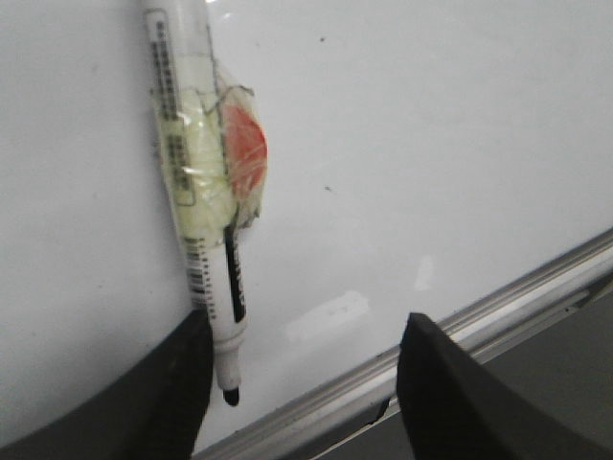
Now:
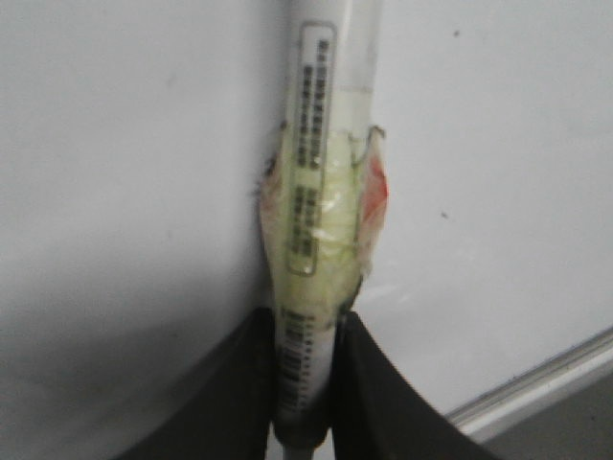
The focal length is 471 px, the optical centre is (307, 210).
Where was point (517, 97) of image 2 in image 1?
[379, 92]
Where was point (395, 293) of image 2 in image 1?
[290, 255]
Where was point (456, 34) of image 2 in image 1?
[322, 39]
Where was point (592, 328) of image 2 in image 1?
[473, 297]
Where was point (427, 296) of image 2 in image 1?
[319, 259]
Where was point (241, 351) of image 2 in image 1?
on the gripper
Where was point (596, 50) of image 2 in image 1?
[441, 57]
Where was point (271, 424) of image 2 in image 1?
on the gripper
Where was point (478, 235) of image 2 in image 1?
[359, 207]
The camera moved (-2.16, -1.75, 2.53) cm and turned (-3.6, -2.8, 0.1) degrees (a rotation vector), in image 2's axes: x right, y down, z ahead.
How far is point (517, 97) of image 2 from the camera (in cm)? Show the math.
In image 1: (379, 92)
Lens distortion: small
With the camera's turn undone = (379, 92) rotated by (3.6, 2.8, -0.1) degrees = (404, 59)
Shift in x = 404 − 517 = -113 px
Pixels from centre = 404 − 307 = 97 px
Depth = (focal length × move right − pixels from centre × move ahead) / shift = (471 × (-2.16) − 97 × 2.53) / (-113) = (-1017.36 − 245.41) / (-113) = -1262.77 / (-113) = 11.2 cm
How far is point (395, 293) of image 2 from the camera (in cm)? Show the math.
In image 1: (290, 255)
Lens distortion: small
With the camera's turn undone = (290, 255) rotated by (3.6, 2.8, -0.1) degrees = (313, 225)
Shift in x = 313 − 395 = -82 px
Pixels from centre = 313 − 307 = 6 px
Depth = (focal length × move right − pixels from centre × move ahead) / shift = (471 × (-2.16) − 6 × 2.53) / (-82) = (-1017.36 − 15.18) / (-82) = -1032.54 / (-82) = 12.6 cm
